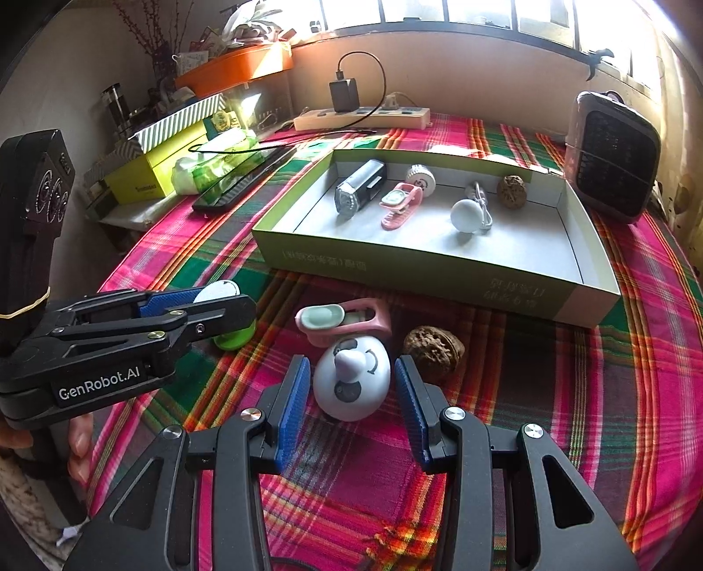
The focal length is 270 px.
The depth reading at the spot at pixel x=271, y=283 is 7.5 in.
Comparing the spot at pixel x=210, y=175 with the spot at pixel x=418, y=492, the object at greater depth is the spot at pixel x=210, y=175.
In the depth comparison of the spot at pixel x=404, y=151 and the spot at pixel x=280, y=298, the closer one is the spot at pixel x=280, y=298.
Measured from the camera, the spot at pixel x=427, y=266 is 5.6 in away.
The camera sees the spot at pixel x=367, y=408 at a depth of 4.3 in.
